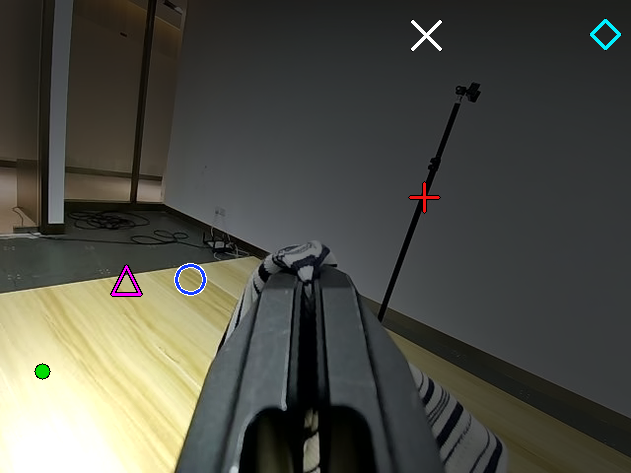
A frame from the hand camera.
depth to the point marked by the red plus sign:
80.5 cm
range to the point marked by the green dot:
45.6 cm
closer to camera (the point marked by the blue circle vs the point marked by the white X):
The point marked by the blue circle
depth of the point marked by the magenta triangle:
76.0 cm
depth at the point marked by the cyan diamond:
138.4 cm
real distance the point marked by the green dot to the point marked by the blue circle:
40.7 cm
